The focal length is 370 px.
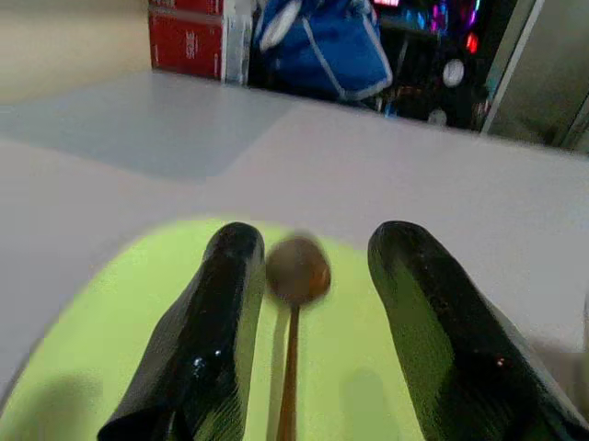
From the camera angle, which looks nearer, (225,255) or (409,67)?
(225,255)

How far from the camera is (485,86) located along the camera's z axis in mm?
915

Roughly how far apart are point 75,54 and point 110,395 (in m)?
0.601

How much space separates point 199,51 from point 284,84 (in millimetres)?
180

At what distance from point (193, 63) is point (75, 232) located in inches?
23.11

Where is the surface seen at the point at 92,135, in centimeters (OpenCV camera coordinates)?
(-21.7, -8.9, 40.3)

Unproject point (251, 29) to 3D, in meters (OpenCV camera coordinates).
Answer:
(-0.082, -0.368, 0.731)

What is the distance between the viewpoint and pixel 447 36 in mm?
891

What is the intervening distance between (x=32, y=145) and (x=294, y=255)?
0.296 meters

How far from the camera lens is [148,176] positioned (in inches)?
13.28

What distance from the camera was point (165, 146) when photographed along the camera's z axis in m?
0.404

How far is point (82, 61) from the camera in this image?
1.964ft

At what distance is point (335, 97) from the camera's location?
0.768m

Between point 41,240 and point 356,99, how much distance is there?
654 mm

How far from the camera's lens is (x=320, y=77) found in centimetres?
75.2

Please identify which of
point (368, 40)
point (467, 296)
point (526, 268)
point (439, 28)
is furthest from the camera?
point (439, 28)

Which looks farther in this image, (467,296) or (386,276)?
(386,276)

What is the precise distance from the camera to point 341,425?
6.30 inches

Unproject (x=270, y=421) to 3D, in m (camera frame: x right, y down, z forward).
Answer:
(-0.010, 0.086, 0.158)

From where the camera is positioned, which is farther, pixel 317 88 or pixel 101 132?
pixel 317 88

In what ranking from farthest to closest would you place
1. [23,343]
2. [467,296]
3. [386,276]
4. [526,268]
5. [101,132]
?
[101,132] > [526,268] > [23,343] > [386,276] > [467,296]

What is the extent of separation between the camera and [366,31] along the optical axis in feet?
2.449

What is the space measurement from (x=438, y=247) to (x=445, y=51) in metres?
0.945
